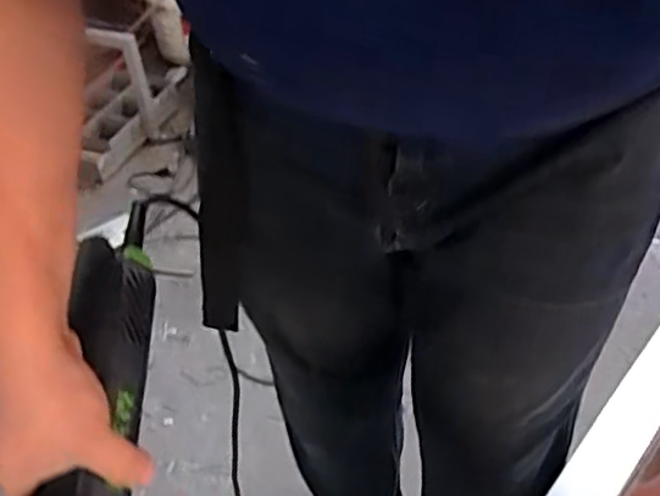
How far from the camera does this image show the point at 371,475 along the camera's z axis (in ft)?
2.863

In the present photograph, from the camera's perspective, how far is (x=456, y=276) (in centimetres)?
57.7

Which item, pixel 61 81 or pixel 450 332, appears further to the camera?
pixel 450 332

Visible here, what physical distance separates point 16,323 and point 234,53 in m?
0.192

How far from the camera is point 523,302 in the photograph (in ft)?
1.844

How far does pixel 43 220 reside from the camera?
1.444ft

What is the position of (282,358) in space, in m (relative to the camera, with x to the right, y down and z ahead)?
(-0.047, 0.113, 0.746)

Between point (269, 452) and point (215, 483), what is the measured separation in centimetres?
10.4

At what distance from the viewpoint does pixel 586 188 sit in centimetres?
53.3

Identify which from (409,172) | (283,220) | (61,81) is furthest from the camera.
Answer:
(283,220)

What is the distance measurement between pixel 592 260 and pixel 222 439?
0.915 metres

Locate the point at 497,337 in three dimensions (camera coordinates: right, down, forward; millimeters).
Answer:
(134, 72, 586)

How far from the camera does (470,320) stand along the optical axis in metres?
0.589

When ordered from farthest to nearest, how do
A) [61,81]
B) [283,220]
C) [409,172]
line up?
[283,220]
[409,172]
[61,81]

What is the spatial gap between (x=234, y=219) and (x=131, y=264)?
0.105 m

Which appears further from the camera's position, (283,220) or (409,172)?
(283,220)

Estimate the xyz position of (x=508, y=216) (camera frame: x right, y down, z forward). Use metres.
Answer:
(0.134, -0.022, 0.556)

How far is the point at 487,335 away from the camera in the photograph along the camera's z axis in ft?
1.933

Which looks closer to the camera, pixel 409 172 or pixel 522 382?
pixel 409 172

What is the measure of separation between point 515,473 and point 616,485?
0.341 feet

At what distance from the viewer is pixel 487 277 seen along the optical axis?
0.567 m

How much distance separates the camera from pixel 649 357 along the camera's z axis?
760mm

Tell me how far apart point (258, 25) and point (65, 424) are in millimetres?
246
